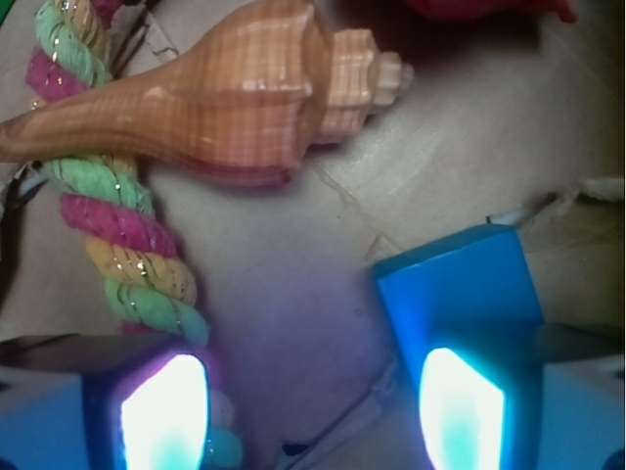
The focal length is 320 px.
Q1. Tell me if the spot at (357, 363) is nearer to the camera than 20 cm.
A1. Yes.

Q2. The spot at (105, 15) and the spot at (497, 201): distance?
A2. 9.0 cm.

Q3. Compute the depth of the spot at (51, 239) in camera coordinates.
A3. 7.7 cm.

